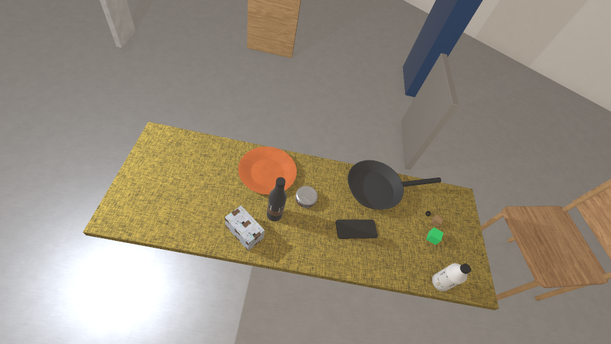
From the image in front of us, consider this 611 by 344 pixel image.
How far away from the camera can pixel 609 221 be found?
1580 millimetres

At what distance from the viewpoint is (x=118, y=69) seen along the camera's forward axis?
2.481 metres

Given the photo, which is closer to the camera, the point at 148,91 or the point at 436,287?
the point at 436,287

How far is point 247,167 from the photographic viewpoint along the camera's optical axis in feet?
4.184

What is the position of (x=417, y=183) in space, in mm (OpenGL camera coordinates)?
(472, -50, -1320)

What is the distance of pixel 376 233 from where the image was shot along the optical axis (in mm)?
1202

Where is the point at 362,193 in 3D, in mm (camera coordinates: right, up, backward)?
(236, -89, -1303)

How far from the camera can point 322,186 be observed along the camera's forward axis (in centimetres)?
129.4

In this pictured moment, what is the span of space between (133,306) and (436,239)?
1.469 meters

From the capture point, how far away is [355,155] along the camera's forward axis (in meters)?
2.387

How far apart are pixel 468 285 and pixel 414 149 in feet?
4.183

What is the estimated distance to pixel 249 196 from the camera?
121.2 centimetres

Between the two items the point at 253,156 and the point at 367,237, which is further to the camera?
the point at 253,156

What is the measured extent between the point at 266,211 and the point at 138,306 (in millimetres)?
952

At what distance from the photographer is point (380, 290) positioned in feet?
5.996

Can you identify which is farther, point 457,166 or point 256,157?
point 457,166

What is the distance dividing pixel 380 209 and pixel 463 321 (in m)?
1.069
